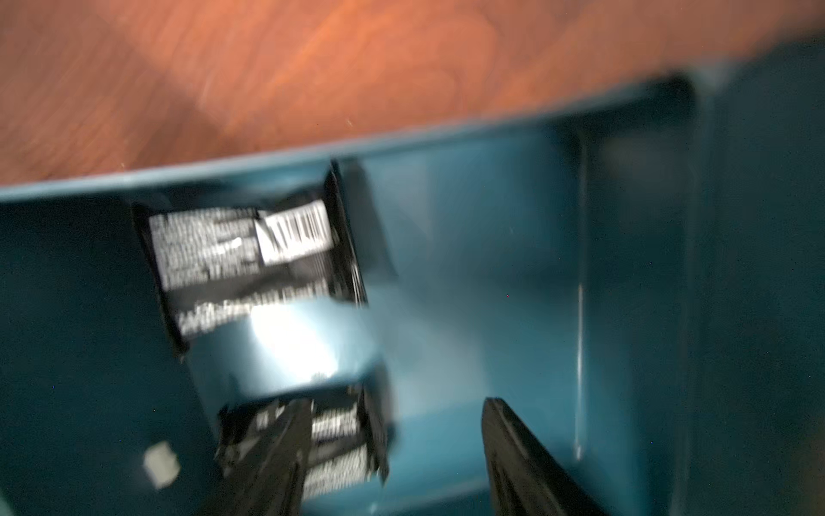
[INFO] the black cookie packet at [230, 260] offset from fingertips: 6.1 cm to the left, 4.1 cm up and 2.7 cm forward.
